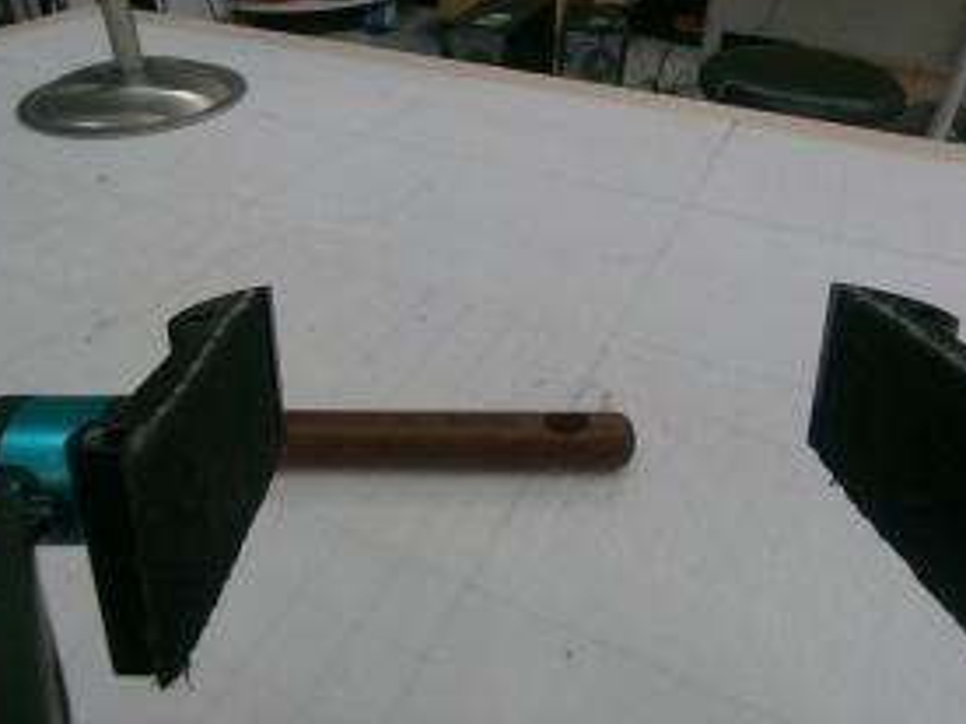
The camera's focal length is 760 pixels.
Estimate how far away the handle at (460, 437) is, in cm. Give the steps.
Physical size ≈ 1.7 cm
Opposite edges: (460, 410), (460, 466)
Size in the image = 466 − 410 = 56 px
Depth = focal length × physical size ÷ size in the image = 760 × 1.7 ÷ 56 = 23.1 cm
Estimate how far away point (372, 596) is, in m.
0.203
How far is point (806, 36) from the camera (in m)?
1.839
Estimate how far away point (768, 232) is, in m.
0.367
